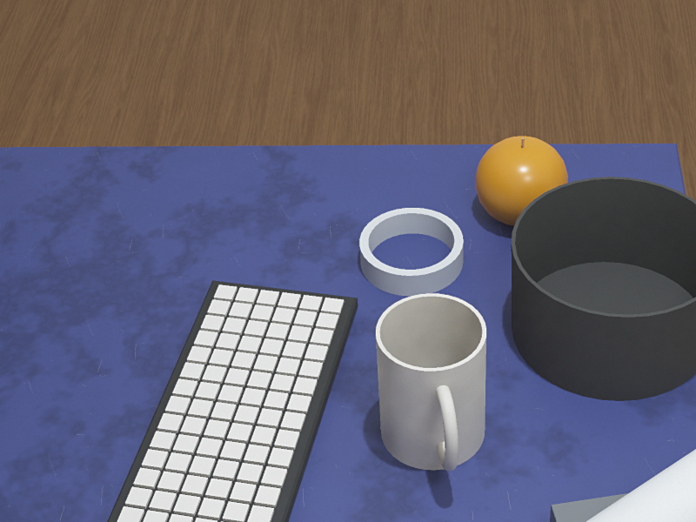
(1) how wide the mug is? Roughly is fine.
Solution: 8 cm
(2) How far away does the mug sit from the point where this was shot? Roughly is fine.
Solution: 107 cm
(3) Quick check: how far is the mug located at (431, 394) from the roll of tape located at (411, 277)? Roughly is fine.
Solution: 21 cm
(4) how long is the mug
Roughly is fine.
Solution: 13 cm
